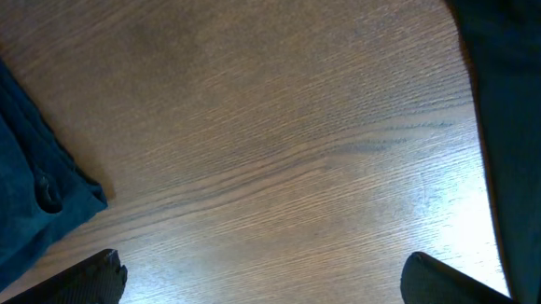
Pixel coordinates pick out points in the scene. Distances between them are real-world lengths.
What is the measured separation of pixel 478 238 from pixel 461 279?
0.22m

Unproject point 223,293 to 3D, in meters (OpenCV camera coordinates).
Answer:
(-0.047, 0.141, 0.298)

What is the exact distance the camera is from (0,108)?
274 mm

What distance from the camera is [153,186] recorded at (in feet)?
0.92

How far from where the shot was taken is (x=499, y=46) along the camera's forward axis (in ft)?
0.68

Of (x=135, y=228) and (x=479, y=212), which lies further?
(x=135, y=228)

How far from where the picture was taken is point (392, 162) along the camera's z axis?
242 millimetres

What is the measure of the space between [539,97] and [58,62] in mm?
379

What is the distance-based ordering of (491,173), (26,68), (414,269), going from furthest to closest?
(26,68) → (491,173) → (414,269)

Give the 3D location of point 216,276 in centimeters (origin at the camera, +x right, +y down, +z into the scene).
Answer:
(-5.3, 12.2, 29.4)

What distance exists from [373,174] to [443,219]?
0.07m

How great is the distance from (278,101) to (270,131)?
0.03m

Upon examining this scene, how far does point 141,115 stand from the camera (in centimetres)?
26.4

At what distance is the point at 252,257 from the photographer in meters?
0.28

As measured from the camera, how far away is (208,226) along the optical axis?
0.923ft

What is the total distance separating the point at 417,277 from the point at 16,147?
33.9 centimetres

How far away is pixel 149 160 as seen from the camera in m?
0.27

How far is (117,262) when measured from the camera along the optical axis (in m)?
0.09

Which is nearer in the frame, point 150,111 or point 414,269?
point 414,269

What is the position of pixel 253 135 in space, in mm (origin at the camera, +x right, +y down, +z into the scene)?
(-15, -14, 254)

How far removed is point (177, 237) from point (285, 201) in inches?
4.46

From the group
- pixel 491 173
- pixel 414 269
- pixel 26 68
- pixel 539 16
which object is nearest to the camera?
pixel 414 269

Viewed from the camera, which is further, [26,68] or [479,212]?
[26,68]
